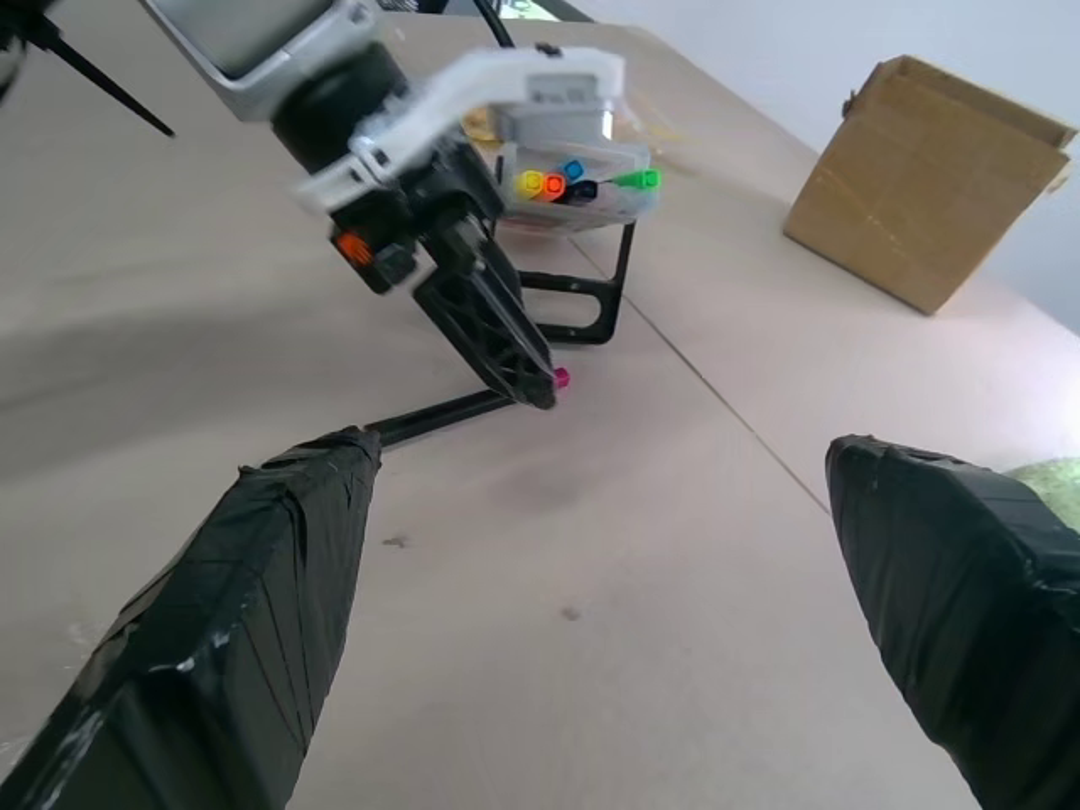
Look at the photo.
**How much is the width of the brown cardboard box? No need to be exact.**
Approximately 13 centimeters

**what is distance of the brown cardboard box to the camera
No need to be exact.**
Approximately 44 centimeters

